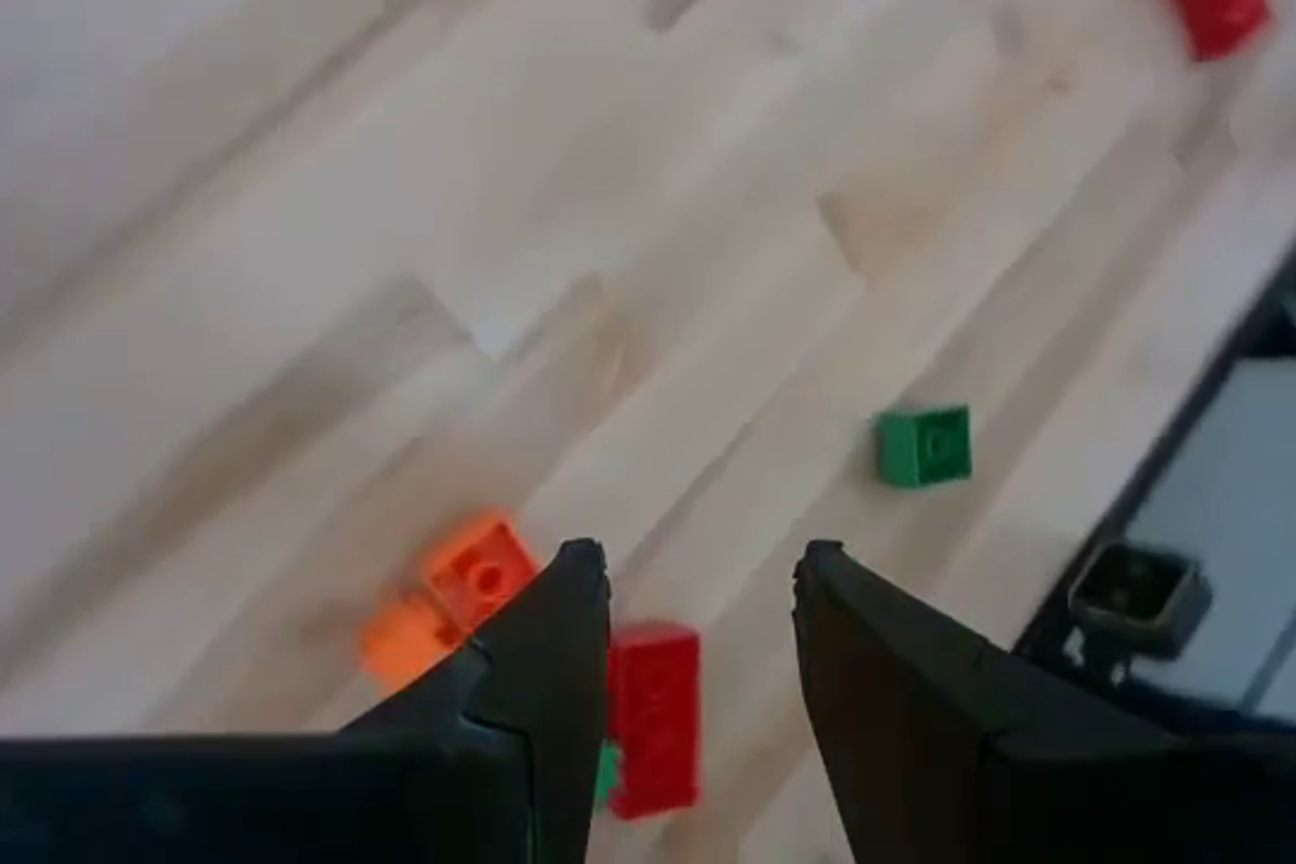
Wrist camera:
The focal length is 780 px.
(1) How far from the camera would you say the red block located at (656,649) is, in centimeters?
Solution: 27.6 centimeters
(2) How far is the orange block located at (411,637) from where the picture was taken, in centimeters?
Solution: 23.1 centimeters
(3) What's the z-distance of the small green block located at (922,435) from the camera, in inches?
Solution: 12.8 inches
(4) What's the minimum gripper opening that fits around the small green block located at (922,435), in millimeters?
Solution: 39 millimeters
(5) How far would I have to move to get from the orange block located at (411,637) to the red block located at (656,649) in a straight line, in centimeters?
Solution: 8.8 centimeters
